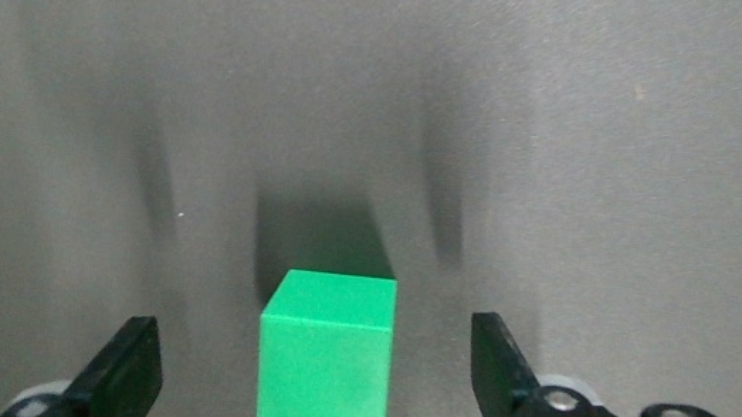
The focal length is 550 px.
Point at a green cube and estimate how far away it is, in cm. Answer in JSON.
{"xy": [327, 324], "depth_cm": 14.3}
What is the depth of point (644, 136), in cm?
16.0
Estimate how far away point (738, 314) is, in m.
0.164
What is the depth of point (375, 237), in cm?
17.3
